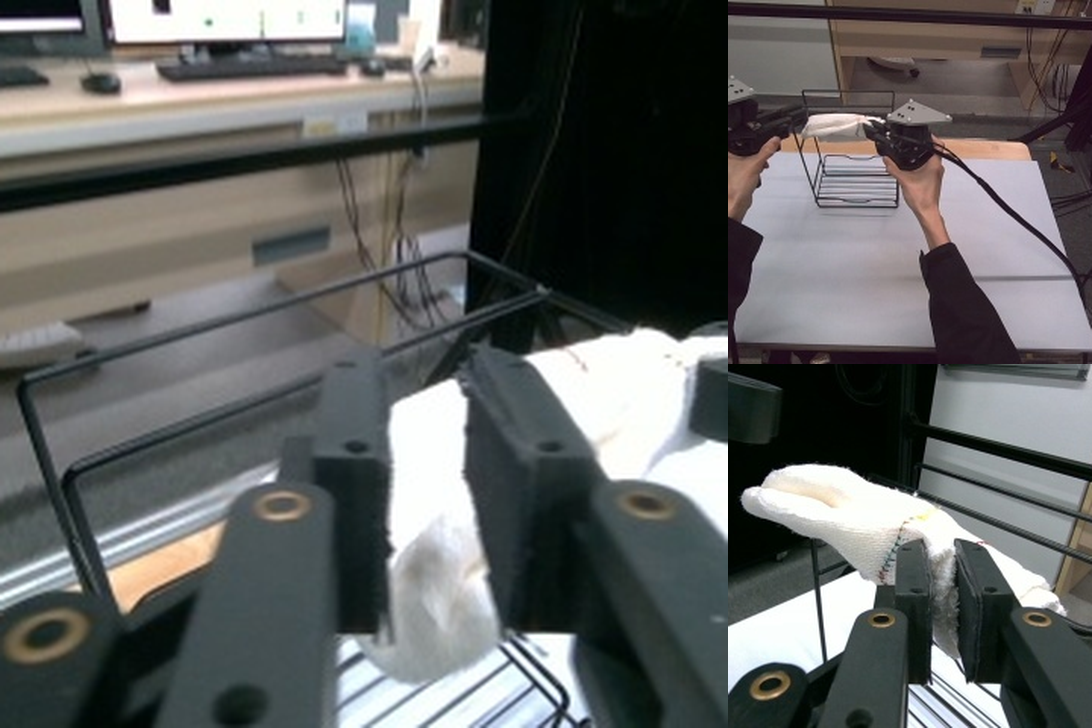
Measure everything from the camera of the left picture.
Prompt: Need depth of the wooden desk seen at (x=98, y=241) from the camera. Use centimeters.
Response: 131.7 cm.

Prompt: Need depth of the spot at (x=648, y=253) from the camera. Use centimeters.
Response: 150.3 cm.

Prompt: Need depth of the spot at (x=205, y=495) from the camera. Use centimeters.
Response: 139.3 cm.

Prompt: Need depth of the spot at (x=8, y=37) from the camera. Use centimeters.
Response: 139.4 cm.

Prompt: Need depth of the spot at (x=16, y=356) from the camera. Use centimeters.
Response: 164.4 cm.

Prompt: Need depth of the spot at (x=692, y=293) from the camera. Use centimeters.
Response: 142.4 cm.

